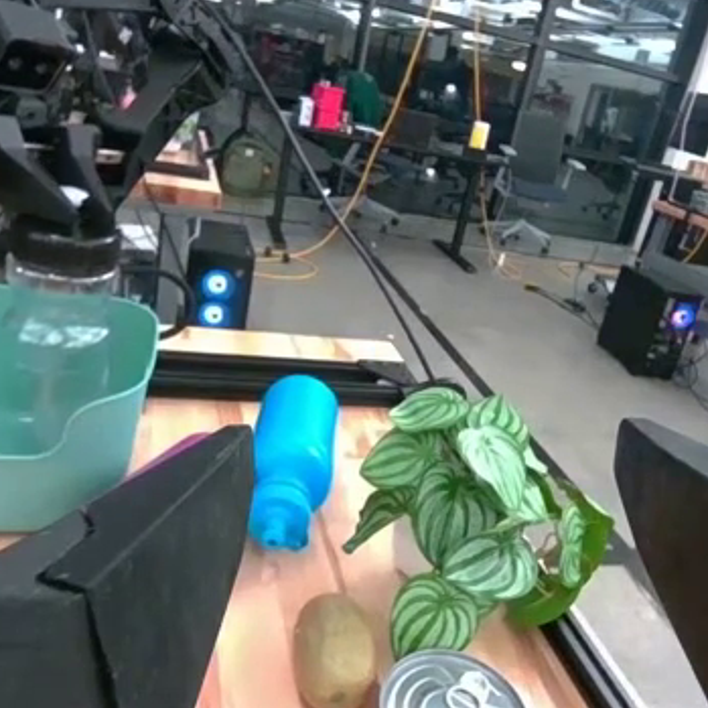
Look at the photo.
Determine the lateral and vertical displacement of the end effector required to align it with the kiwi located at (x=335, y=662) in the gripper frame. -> Left: 0.040 metres and down: 0.240 metres
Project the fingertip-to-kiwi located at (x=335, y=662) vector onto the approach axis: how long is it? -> Approx. 0.191 metres
